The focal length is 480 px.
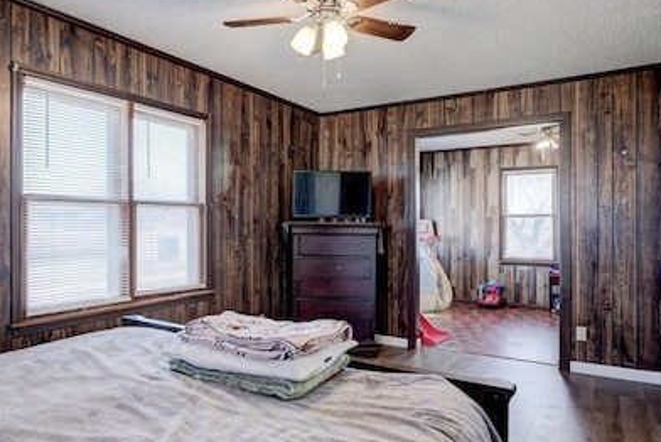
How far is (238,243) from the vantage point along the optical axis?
4.10 metres

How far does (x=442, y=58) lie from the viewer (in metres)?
3.62

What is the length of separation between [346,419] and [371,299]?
3133 mm

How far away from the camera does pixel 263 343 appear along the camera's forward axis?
1.51m

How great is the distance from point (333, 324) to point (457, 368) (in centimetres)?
283

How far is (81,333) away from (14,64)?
5.13 feet

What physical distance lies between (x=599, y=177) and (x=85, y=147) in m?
3.92

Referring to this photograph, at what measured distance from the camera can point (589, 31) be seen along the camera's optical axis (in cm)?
324

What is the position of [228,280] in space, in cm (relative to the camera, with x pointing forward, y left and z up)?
(396, 88, -51)

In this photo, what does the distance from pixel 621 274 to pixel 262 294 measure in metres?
2.96

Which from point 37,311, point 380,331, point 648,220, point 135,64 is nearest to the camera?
point 37,311

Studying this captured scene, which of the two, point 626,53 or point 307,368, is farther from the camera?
point 626,53

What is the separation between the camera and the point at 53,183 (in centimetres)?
262

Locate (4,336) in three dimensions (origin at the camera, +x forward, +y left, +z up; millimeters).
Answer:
(2331, 1717, -608)

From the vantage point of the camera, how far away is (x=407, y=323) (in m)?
4.86

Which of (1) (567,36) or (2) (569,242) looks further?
(2) (569,242)

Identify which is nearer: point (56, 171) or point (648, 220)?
point (56, 171)

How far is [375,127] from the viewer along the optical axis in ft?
16.5

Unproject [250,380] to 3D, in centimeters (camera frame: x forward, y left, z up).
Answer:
(148, 26, -50)

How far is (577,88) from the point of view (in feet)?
13.9

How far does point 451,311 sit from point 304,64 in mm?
4426

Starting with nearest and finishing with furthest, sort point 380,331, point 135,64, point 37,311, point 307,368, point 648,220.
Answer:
point 307,368 < point 37,311 < point 135,64 < point 648,220 < point 380,331

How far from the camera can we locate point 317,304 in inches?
171
